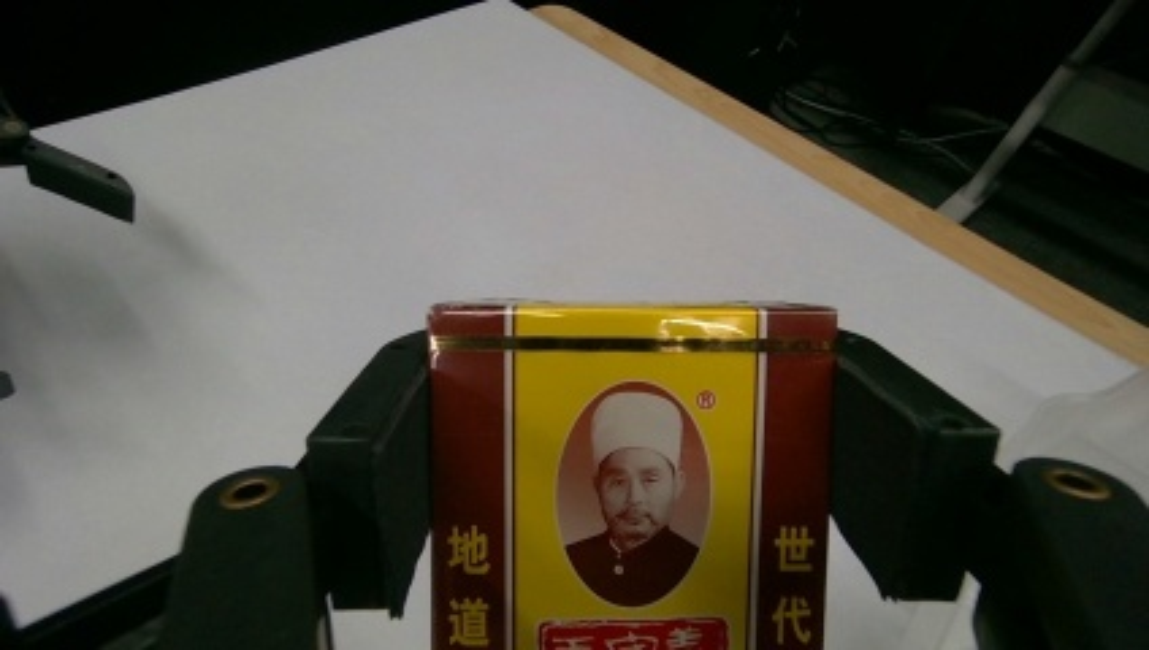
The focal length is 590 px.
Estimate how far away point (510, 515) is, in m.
0.073
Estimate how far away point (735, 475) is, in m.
0.074
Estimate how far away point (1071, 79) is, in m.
1.228
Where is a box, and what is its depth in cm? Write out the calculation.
Location: (632, 415)
Opposite edges: (432, 475), (827, 475)
Size in pixels = 827 − 432 = 395 px
True size ≈ 5.0 cm
Depth = focal length × true size ÷ size in pixels = 590 × 5.0 ÷ 395 = 7.5 cm
